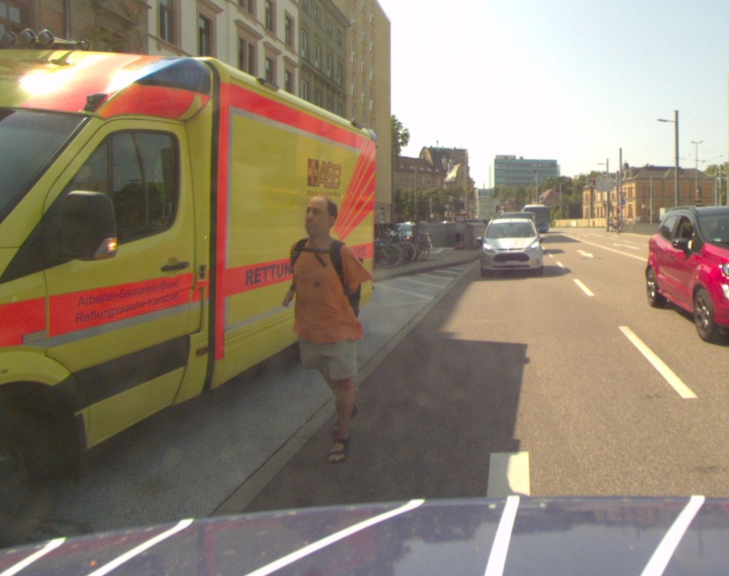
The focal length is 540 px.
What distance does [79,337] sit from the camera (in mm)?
3426

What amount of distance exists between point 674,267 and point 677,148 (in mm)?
32836

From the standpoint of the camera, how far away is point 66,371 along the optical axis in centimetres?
331

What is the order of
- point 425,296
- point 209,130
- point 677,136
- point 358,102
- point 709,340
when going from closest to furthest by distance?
point 209,130, point 709,340, point 425,296, point 677,136, point 358,102

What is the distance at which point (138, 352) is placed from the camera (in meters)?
3.76

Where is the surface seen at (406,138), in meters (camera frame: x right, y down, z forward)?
(6.23, -20.36, 74.43)

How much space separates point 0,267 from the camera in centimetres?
298

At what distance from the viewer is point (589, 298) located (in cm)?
1007

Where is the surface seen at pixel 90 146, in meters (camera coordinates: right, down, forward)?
(-1.41, -0.79, 3.44)

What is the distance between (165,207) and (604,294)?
29.3 ft

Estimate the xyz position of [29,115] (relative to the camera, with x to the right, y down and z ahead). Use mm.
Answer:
(-1732, -969, 3508)

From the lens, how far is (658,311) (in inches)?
309

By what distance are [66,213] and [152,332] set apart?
119cm

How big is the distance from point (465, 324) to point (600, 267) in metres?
9.32

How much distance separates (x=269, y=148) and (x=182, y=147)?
0.95 metres

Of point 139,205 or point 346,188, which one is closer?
point 139,205

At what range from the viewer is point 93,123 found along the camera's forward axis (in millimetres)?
3493

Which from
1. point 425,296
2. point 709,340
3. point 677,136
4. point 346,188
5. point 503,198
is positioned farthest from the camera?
point 503,198

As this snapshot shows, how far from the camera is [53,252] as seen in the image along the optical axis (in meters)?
3.01

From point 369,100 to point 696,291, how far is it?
154 ft

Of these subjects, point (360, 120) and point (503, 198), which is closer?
point (360, 120)

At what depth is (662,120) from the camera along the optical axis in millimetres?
33125
